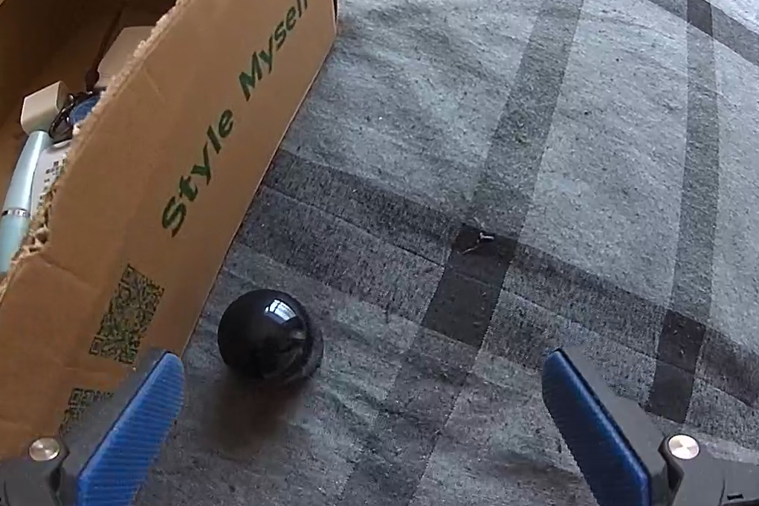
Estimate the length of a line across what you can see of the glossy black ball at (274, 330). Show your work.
True span: about 3.6 cm
Edge pixels: (255, 381), (288, 293)
Span in pixels = sqrt((288 - 255)^2 + (381 - 293)^2) = 94 px
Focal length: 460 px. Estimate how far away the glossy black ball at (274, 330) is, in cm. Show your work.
Depth = focal length * true span / span in pixels = 460 * 3.6 / 94 = 17.6 cm
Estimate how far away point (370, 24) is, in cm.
26.2
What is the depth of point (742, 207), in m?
0.214
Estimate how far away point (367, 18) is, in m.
0.263
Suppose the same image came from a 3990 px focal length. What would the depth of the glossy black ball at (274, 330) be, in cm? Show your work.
Depth = focal length * true span / span in pixels = 3990 * 3.6 / 94 = 152.8 cm
